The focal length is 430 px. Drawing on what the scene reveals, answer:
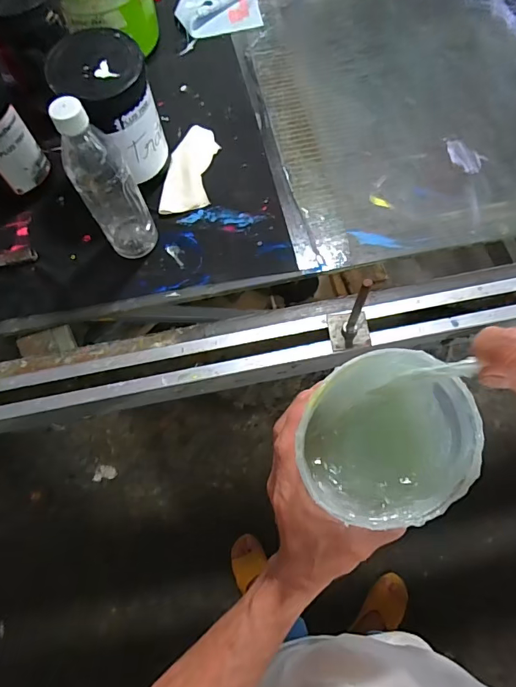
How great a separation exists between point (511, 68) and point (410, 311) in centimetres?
43.8

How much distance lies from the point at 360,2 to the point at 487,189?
1.297 ft

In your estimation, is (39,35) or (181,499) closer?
(39,35)

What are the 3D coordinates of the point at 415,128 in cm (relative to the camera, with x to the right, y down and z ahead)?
(22.3, -30.5, 60.8)

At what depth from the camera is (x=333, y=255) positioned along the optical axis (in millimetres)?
548

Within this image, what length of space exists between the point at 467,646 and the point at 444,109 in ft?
3.740

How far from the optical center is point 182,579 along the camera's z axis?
115.4 centimetres

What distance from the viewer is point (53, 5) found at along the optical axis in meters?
0.520

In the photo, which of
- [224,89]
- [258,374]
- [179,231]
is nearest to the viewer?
[258,374]

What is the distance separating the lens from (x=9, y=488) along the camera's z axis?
1170 mm

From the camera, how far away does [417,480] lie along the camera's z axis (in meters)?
0.293

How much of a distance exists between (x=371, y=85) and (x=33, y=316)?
0.572m

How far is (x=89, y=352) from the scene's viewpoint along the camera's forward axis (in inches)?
20.29

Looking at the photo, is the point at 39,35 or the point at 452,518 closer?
the point at 39,35

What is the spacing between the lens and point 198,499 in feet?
3.960

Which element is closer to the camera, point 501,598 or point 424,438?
point 424,438

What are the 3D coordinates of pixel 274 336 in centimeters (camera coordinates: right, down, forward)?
(1.9, -0.8, 49.1)

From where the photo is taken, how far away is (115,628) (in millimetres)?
1059

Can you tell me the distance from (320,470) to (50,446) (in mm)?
1118

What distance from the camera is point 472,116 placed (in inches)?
23.92

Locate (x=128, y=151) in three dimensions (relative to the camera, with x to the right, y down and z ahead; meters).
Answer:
(-0.156, -0.231, 0.517)

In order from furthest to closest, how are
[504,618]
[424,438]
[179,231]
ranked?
1. [504,618]
2. [179,231]
3. [424,438]

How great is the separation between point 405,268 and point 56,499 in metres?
1.234
